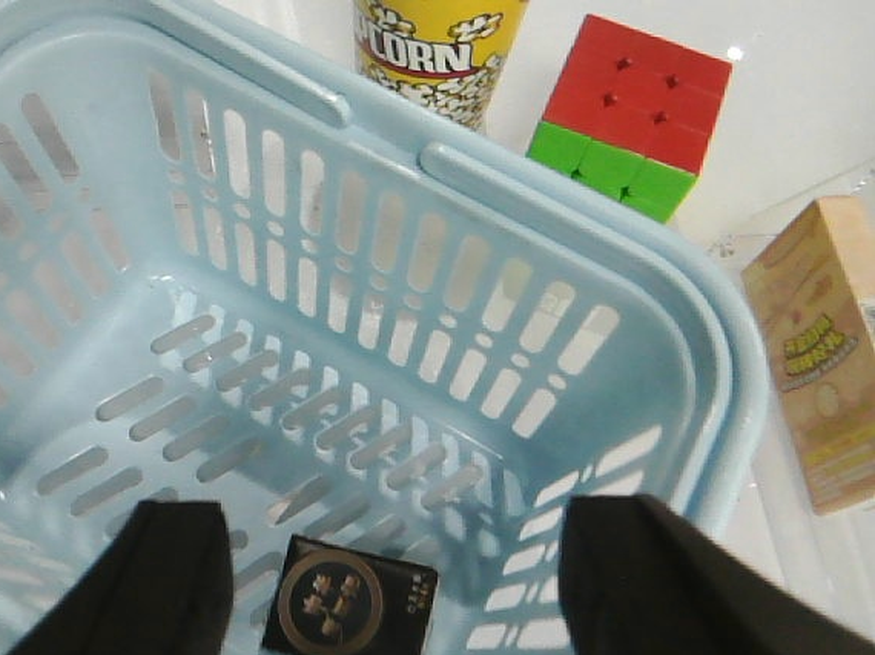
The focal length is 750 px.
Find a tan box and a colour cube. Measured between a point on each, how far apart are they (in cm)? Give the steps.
Tan box: at (811, 283), depth ≈ 40.8 cm
Colour cube: at (631, 114), depth ≈ 41.1 cm
Gap in the image plane ≈ 13.2 cm
Depth gap = 41.1 − 40.8 = 0.3 cm
Distance = √(gap in the image plane² + depth gap²) = √(13.2² + 0.3²) = 13.2 cm
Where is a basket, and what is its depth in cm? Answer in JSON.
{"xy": [201, 269], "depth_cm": 43.4}
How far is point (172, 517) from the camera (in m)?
0.11
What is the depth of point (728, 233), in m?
0.46
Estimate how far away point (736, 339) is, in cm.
25.0
